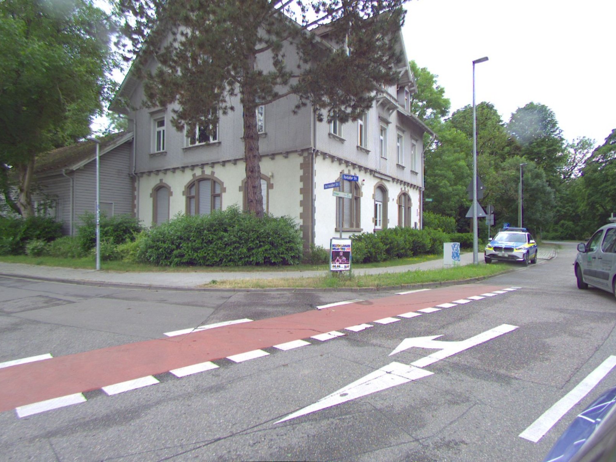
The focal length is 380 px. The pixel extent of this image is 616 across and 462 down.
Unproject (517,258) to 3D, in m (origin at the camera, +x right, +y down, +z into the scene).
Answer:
(9.77, 1.26, 18.60)

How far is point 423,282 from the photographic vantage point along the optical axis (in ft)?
37.0

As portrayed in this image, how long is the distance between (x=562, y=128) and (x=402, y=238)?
173 ft

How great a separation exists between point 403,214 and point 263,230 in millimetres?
16206

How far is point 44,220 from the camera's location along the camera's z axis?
19.2m

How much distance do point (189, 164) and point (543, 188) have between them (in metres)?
45.1

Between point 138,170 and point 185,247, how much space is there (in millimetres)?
11713

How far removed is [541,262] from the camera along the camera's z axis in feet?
68.2

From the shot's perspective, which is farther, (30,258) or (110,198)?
(110,198)

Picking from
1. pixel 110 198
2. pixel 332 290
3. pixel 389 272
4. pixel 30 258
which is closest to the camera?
pixel 332 290

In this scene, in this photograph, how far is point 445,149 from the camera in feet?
144

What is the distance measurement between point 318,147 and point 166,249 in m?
7.55

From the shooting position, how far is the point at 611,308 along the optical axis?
7817 millimetres

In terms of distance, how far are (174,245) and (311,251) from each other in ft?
17.2

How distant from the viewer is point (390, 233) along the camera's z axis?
18051 mm

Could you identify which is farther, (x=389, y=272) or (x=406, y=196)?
(x=406, y=196)

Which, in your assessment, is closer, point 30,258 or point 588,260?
point 588,260

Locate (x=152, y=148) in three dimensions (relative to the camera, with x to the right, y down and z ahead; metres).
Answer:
(-9.13, -4.67, 21.88)

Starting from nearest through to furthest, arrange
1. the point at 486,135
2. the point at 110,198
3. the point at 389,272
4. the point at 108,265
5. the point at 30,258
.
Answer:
the point at 389,272, the point at 108,265, the point at 30,258, the point at 110,198, the point at 486,135

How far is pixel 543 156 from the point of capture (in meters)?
59.1

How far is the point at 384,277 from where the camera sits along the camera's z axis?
1157 centimetres

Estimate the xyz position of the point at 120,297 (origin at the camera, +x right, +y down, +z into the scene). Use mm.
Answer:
(-4394, 1492, 8704)

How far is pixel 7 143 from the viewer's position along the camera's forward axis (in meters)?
18.4
